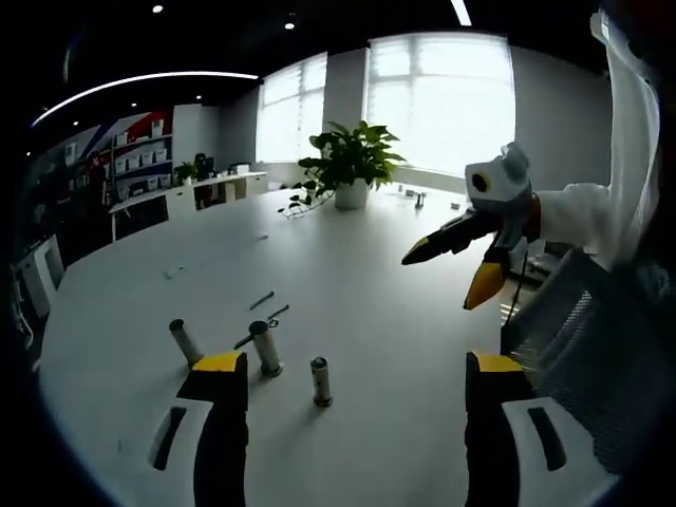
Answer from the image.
Of the two, the spot at (267,83) and the spot at (308,267), the farther is the spot at (267,83).
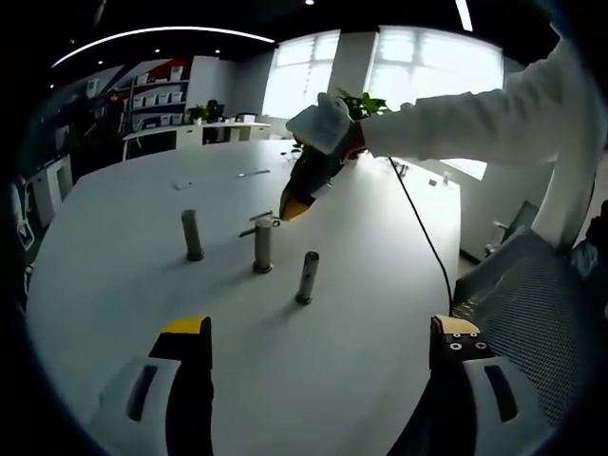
Of the two, the spot at (222,188) and the spot at (201,215), the farther is the spot at (222,188).
